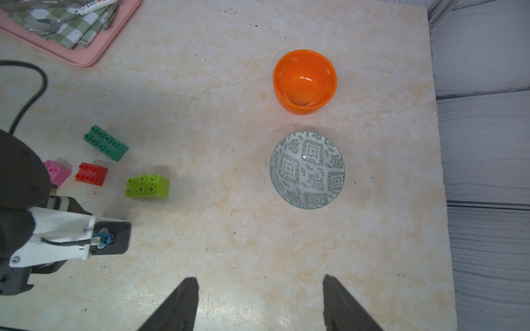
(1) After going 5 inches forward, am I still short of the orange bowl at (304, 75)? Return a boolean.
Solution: true
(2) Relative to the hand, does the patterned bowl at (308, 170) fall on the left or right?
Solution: right
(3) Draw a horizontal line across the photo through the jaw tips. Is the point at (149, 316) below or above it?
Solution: below
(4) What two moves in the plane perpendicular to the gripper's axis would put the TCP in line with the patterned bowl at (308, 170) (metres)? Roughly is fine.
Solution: 0.08 metres to the right, 0.05 metres down
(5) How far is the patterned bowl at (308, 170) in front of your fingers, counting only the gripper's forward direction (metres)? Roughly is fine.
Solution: 0.23 metres
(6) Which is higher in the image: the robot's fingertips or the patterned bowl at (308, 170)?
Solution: the patterned bowl at (308, 170)
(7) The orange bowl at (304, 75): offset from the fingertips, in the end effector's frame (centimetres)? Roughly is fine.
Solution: 8 centimetres to the right, 9 centimetres up, 33 centimetres forward
